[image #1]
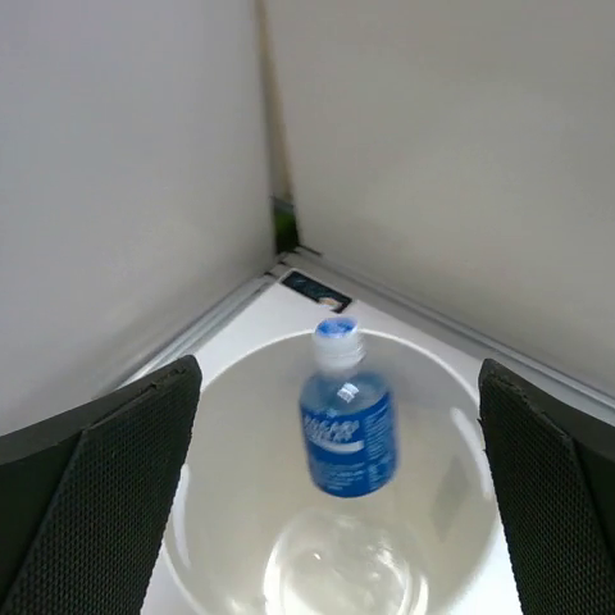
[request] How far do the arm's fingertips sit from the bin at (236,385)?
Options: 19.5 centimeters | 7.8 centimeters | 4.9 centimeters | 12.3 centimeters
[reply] 19.5 centimeters
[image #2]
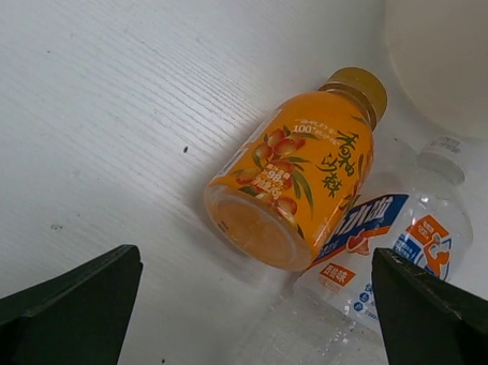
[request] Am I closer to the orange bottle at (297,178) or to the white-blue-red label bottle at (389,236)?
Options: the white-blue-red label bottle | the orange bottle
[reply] the orange bottle
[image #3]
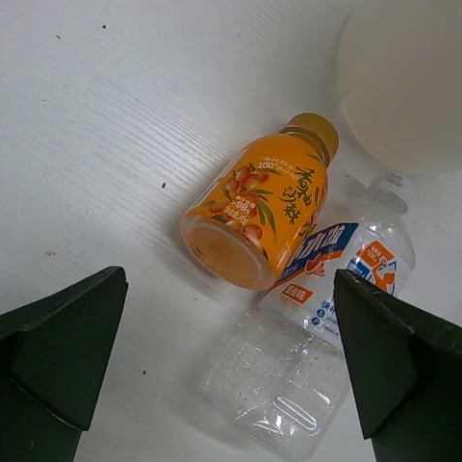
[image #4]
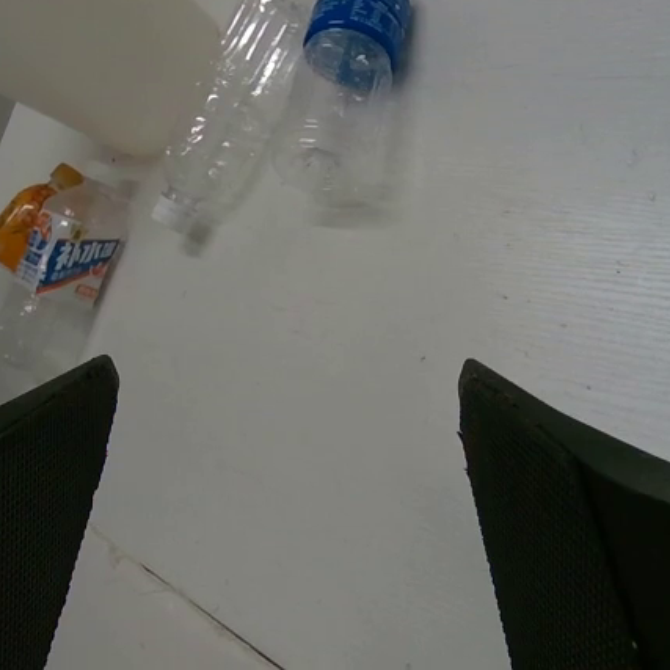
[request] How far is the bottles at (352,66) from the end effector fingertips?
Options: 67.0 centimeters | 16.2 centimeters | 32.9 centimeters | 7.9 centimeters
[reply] 32.9 centimeters
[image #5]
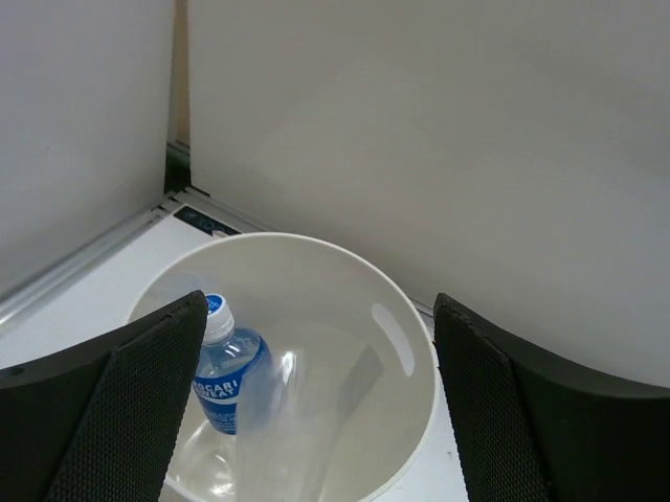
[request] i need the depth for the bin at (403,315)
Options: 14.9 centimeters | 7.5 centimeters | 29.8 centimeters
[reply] 29.8 centimeters
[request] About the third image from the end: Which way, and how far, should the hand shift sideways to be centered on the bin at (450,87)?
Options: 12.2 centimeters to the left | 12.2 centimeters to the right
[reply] 12.2 centimeters to the right
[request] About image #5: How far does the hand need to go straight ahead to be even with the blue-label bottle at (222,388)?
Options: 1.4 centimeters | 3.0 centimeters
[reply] 3.0 centimeters
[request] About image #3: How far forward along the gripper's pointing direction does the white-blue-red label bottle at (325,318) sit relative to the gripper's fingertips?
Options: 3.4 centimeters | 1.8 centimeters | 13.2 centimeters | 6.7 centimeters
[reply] 1.8 centimeters
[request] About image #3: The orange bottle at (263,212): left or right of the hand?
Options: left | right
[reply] right
